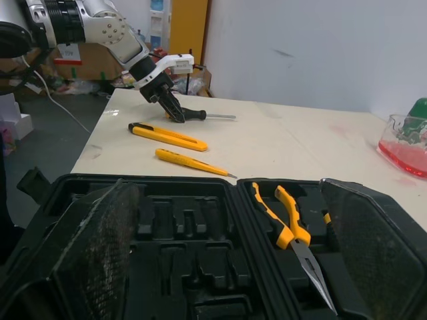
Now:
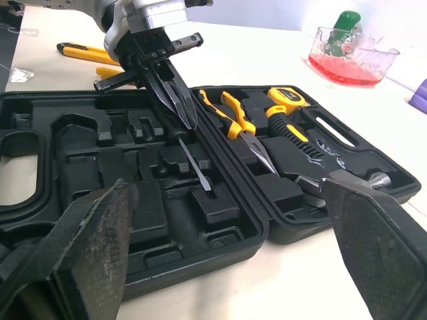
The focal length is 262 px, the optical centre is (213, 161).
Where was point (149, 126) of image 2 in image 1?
[192, 220]
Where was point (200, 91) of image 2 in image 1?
[253, 184]
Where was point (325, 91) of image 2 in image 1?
[400, 187]
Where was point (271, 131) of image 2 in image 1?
[330, 241]
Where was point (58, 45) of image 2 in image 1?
[129, 124]
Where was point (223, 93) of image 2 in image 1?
[277, 187]
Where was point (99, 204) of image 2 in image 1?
on the gripper
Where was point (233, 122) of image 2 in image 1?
[285, 227]
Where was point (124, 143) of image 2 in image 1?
[163, 237]
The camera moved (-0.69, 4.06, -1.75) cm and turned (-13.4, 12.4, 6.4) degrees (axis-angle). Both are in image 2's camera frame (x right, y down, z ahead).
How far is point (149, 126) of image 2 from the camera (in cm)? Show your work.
In image 1: (192, 220)
Lens distortion: small
Corrected for the turn = (192, 220) rotated by (13.4, -12.4, -6.4) degrees = (138, 164)
Parallax in y = 164 − 126 = 38 px
Pixels from centre = 164 − 161 = 3 px
Depth = (focal length × move down − pixels from centre × move ahead) ÷ parallax = (262 × 4.06 − 3 × (-1.75)) ÷ 38 = (1063.72 − (-5.25)) ÷ 38 = 1068.97 ÷ 38 = 28.1 cm
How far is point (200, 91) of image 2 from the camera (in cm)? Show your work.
In image 1: (253, 184)
Lens distortion: small
Corrected for the turn = (253, 184) rotated by (13.4, -12.4, -6.4) degrees = (195, 121)
Parallax in y = 121 − 91 = 30 px
Pixels from centre = 121 − 161 = -40 px
Depth = (focal length × move down − pixels from centre × move ahead) ÷ parallax = (262 × 4.06 − (-40) × (-1.75)) ÷ 30 = (1063.72 − 70) ÷ 30 = 993.72 ÷ 30 = 33.1 cm
